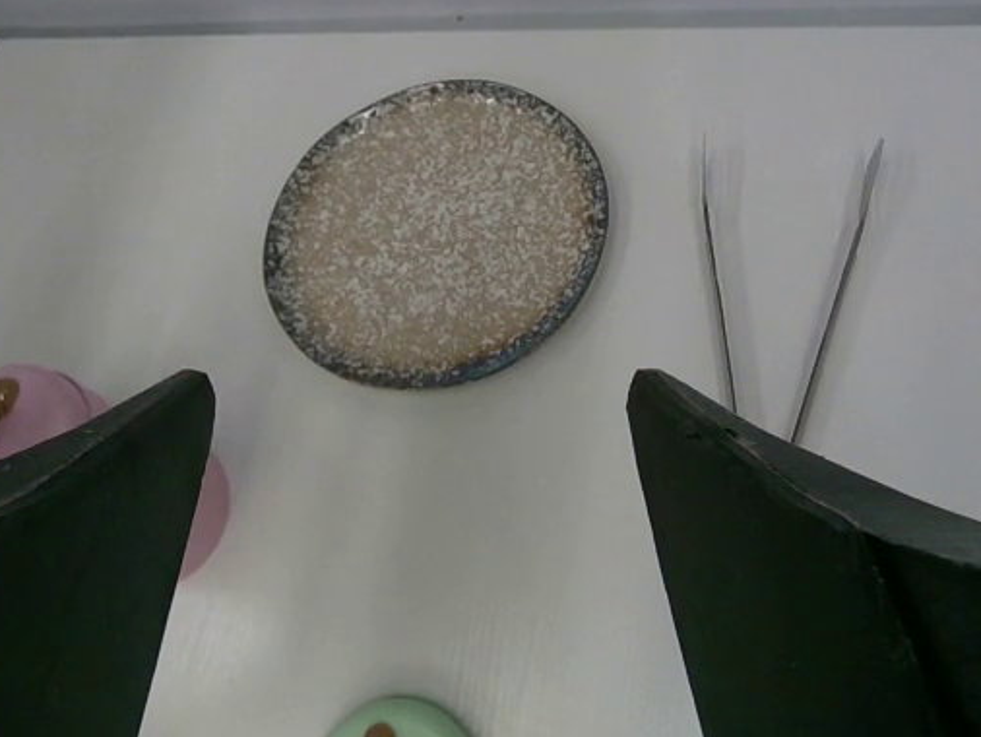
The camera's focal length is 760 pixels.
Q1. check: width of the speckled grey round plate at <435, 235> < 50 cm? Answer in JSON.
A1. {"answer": true}

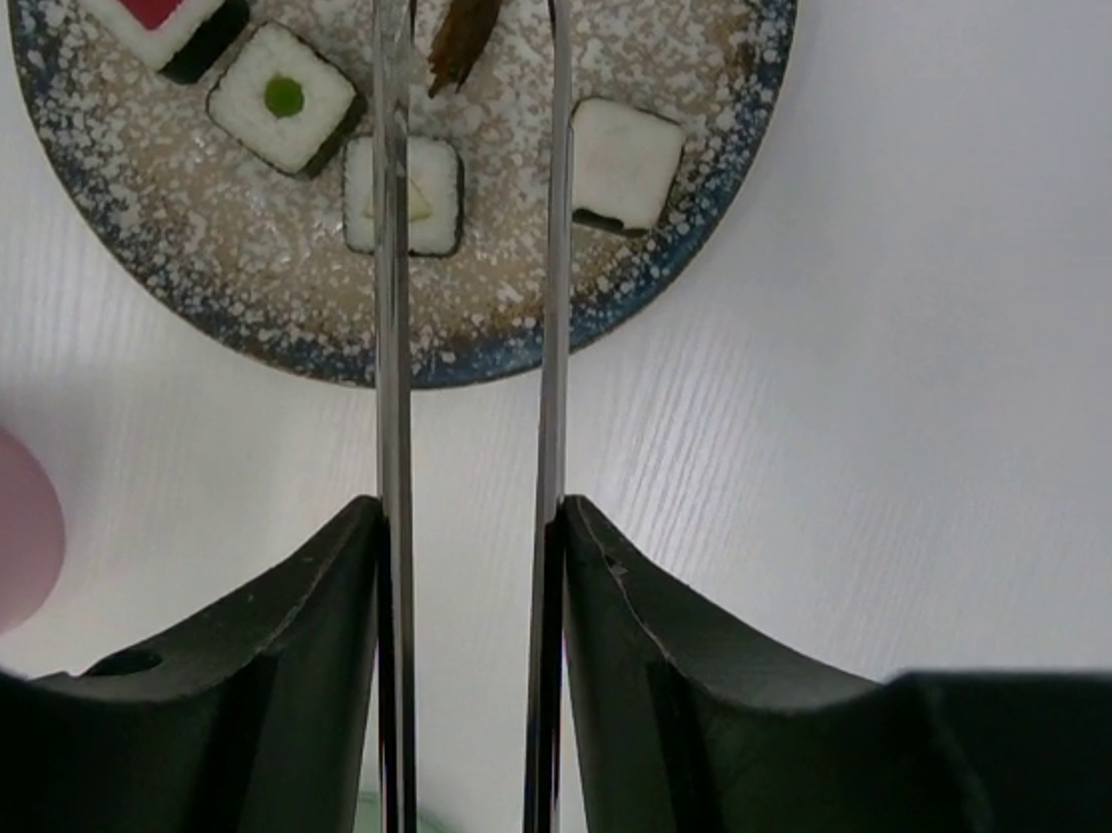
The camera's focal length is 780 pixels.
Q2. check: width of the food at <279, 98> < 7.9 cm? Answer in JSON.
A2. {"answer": true}

